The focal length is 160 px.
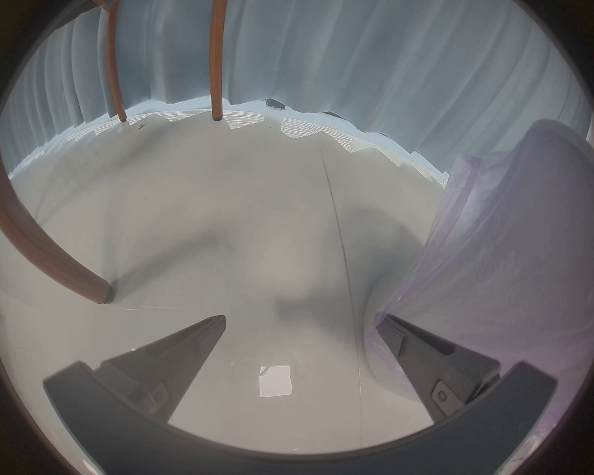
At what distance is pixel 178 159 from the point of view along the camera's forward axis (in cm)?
22.7

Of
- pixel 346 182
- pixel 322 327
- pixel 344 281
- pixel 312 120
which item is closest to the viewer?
pixel 322 327

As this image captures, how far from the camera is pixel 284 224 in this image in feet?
0.700

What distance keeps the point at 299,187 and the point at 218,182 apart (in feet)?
0.420

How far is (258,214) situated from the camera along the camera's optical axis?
211mm

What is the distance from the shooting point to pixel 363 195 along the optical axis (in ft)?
0.967

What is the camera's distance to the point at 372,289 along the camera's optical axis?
0.198 metres

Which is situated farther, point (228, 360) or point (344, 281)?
point (344, 281)

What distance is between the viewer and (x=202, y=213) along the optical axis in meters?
0.190

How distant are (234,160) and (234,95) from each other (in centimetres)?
22.5

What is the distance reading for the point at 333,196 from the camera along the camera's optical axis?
269 mm

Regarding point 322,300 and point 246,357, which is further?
point 322,300

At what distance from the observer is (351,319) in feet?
0.563

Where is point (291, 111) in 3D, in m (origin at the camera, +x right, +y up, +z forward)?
(-0.017, 0.411, 0.436)

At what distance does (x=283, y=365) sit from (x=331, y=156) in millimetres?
389

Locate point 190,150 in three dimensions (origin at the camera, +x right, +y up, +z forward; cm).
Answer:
(-19.9, 16.4, 24.4)

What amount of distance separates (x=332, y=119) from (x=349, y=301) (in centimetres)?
54.6

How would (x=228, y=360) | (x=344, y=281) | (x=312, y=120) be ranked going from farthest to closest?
(x=312, y=120) → (x=344, y=281) → (x=228, y=360)

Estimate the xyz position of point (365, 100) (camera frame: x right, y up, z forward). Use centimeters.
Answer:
(19.2, 38.4, 34.0)

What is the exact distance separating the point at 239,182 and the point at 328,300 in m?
0.208

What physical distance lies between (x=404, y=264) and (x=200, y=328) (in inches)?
11.14

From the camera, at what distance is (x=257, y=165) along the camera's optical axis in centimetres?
26.1
